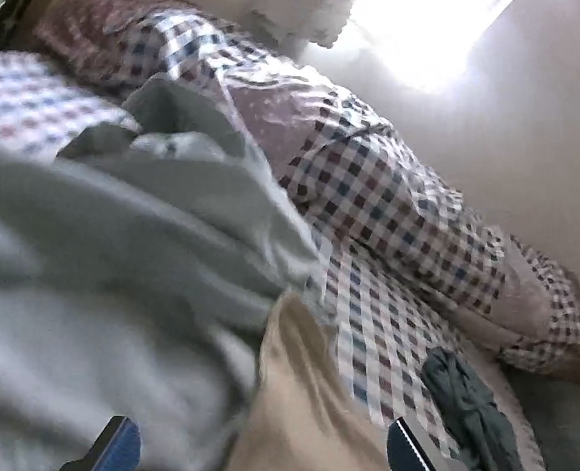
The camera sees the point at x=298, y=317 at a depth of 0.339 meters.
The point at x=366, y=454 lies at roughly 0.314 meters from the camera.
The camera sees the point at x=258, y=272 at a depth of 0.339 meters.
